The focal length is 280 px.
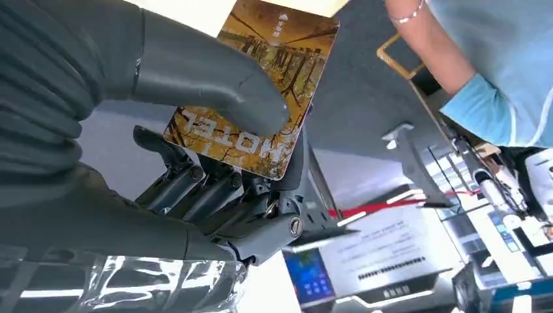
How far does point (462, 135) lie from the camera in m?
1.87

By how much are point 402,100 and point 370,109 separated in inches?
12.74

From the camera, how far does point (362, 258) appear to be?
6.74m

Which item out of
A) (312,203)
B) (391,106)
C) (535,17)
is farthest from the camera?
(391,106)

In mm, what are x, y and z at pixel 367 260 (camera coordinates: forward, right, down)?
(6681, 2156, 2424)

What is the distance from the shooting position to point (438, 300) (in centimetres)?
587.3

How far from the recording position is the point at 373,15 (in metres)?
1.56

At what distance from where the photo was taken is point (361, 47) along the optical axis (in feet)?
5.86

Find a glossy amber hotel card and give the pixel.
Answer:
(297, 73)

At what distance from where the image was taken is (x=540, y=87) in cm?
54.2

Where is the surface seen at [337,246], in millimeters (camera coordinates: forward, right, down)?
(7049, 1519, 2192)

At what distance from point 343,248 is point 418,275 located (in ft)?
5.62

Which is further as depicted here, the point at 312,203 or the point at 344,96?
the point at 344,96

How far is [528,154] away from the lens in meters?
1.54

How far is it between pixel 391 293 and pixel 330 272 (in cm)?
143.2

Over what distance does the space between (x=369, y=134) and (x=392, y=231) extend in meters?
4.30

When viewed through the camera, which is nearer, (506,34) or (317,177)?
(506,34)

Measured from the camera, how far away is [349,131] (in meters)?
2.89
